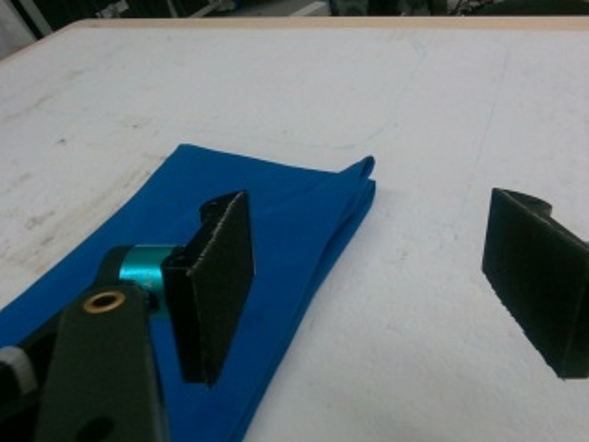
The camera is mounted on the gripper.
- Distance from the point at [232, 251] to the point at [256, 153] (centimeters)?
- ~21.9 centimeters
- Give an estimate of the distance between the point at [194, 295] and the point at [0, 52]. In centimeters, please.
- ~224.1 centimeters
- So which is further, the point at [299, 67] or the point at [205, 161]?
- the point at [299, 67]
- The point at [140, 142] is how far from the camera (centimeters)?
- ~36.0 centimeters
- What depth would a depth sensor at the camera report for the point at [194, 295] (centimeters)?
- ~7.5 centimeters
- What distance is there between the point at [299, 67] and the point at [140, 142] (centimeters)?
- ~16.4 centimeters
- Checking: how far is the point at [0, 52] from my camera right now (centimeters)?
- ~180.5 centimeters
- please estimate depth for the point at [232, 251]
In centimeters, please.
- ~9.6 centimeters
